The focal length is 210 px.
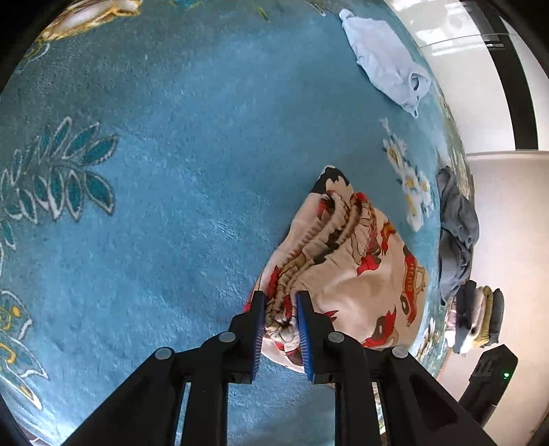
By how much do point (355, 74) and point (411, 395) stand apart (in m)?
0.342

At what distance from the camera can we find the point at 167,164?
10.2cm

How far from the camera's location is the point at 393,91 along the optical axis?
246mm

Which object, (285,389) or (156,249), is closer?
(156,249)

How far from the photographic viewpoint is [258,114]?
0.444 ft

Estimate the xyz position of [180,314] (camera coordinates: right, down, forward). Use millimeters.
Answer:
(-53, 41, 102)

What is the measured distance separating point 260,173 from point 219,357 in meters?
0.113

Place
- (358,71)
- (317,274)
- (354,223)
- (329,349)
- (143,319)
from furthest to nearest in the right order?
1. (358,71)
2. (354,223)
3. (317,274)
4. (143,319)
5. (329,349)

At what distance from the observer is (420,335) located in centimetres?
29.4

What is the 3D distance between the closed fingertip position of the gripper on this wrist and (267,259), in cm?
2.4

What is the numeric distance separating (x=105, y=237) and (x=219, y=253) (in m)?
0.066

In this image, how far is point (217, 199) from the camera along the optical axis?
0.119 metres

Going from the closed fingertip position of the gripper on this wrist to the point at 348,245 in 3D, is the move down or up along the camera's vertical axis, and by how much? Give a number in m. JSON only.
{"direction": "up", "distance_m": 0.032}

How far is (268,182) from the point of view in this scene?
5.45 inches

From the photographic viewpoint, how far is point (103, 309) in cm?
7.9

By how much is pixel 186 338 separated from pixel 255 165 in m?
0.116

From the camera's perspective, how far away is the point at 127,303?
0.284 feet

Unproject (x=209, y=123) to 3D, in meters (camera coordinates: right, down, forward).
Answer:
(-0.044, -0.075, 0.116)

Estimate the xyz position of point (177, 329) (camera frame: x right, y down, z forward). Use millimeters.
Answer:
(-56, 49, 101)

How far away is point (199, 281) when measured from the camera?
0.360ft

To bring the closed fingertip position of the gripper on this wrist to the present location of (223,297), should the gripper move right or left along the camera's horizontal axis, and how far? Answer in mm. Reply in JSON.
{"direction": "left", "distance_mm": 31}

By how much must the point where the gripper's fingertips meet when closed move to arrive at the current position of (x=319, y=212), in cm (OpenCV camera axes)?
(3.0, -5.5, 1.5)

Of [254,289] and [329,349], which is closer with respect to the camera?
[329,349]

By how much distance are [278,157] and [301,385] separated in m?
0.179

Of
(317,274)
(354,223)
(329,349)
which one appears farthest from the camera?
(354,223)

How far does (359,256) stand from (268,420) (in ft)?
0.488

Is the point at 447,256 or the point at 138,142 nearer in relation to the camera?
the point at 138,142
